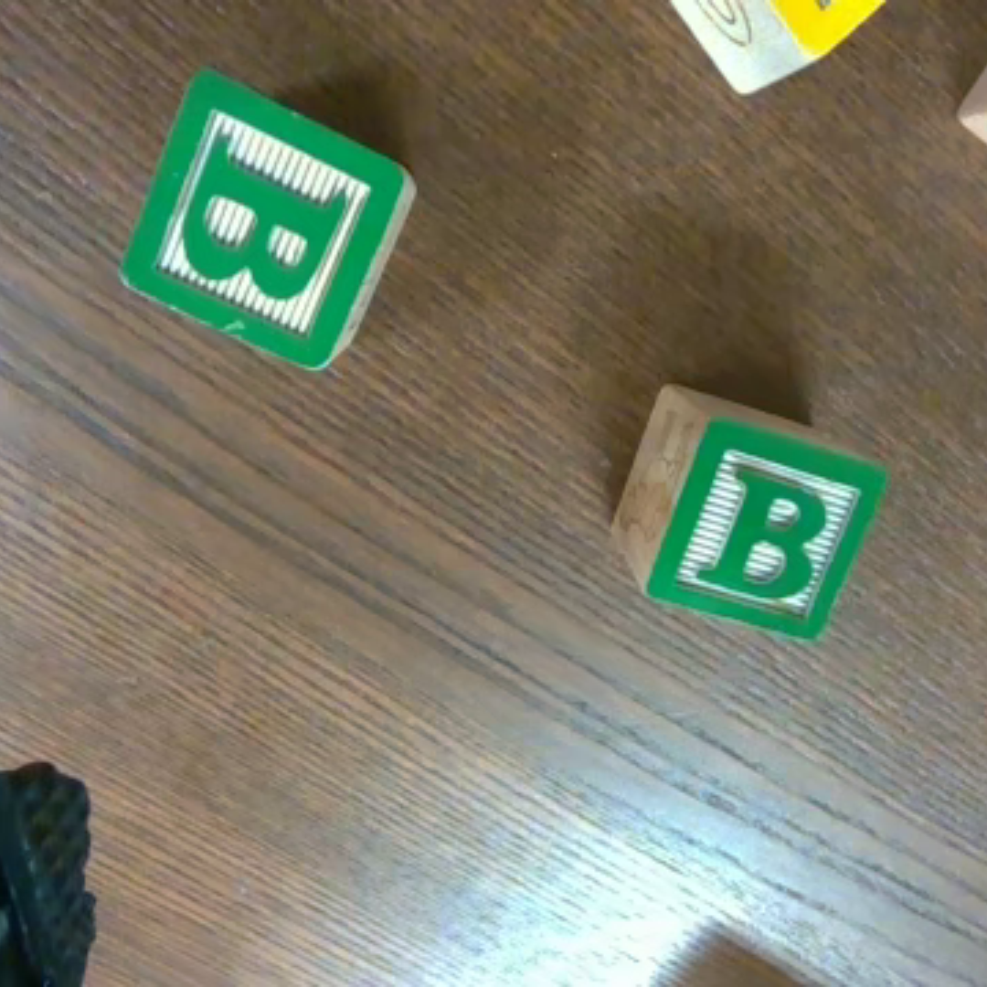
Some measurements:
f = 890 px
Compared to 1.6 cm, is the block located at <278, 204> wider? Yes.
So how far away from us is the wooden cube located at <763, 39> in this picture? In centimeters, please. 12.7 cm.
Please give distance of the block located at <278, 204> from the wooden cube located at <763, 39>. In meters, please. 0.073 m.
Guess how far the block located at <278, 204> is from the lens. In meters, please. 0.120 m.
